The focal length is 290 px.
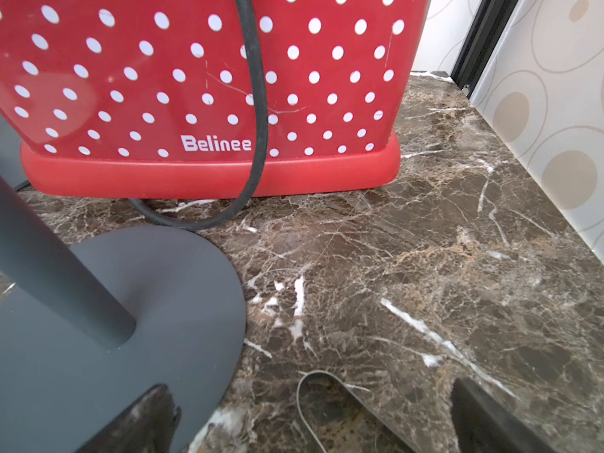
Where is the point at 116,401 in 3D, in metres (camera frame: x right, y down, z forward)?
(-0.090, 0.080, 0.141)

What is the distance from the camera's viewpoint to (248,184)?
172mm

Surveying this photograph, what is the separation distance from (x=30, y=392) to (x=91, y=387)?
0.028m

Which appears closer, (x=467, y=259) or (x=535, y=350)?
(x=535, y=350)

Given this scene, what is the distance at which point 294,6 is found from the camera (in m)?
0.136

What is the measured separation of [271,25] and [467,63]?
1.257ft

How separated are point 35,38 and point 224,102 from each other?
0.087 meters

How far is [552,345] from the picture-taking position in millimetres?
170

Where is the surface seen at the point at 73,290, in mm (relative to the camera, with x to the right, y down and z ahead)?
(-92, 24, 119)

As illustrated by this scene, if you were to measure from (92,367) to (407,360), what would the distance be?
168 millimetres

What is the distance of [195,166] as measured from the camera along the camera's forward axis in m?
0.196

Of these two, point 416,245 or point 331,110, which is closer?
point 331,110

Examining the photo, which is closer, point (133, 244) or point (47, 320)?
point (47, 320)

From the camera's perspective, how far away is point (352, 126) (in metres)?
0.190

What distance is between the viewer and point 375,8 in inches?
5.59

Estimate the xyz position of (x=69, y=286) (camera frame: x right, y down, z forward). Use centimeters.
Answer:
(-9.2, 2.2, 11.7)

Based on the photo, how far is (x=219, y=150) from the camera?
191 millimetres

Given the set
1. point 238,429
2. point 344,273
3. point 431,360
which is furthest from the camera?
point 344,273

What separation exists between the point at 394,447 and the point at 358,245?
0.372ft

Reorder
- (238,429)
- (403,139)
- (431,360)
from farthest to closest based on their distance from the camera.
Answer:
(403,139) → (431,360) → (238,429)

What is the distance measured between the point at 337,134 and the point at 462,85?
34.3 centimetres

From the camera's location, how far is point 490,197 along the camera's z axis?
0.245m

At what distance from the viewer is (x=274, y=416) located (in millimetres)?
143
